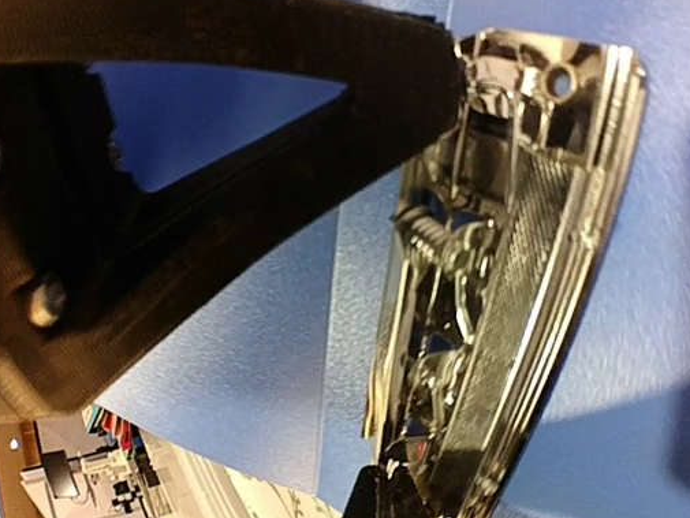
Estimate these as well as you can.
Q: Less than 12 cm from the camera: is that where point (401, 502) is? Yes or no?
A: yes
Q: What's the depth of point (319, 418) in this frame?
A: 11.8 cm
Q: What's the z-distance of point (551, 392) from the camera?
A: 6.6 cm
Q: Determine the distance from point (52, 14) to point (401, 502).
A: 8.9 cm
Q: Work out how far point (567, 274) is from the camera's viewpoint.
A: 6.0 cm
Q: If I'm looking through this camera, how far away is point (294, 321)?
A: 10.9 cm
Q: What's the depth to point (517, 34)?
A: 6.0 cm
